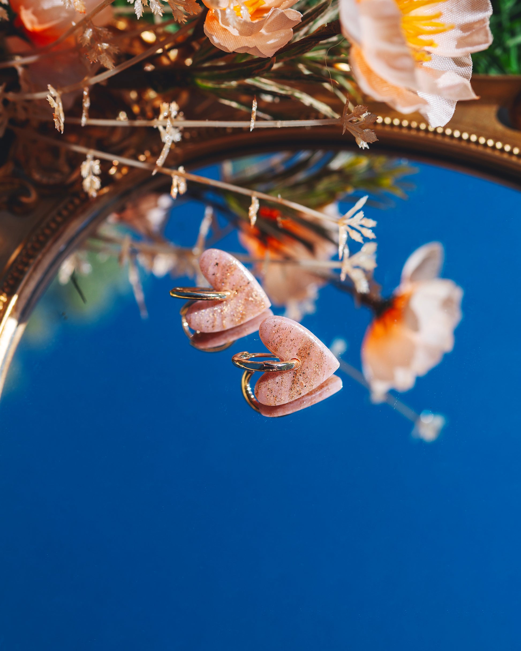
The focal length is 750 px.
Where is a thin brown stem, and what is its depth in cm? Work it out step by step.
Position in the image: (178, 174)
Opposite edges: (14, 129), (336, 221)
Size in the image = √((336 − 14)² + (221 − 129)²) = 335 px
Real size ≈ 7.2 cm
Depth = focal length × real size ÷ size in the image = 750 × 7.2 ÷ 335 = 16.1 cm
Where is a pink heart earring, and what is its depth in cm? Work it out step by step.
Position in the image: (289, 370)
Opposite edges: (242, 388), (329, 351)
Size in the image = √((329 − 242)² + (388 − 351)²) = 95 px
Real size ≈ 2.0 cm
Depth = focal length × real size ÷ size in the image = 750 × 2.0 ÷ 95 = 15.8 cm
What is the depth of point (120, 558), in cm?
15.5
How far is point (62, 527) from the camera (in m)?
0.157
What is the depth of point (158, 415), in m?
0.166
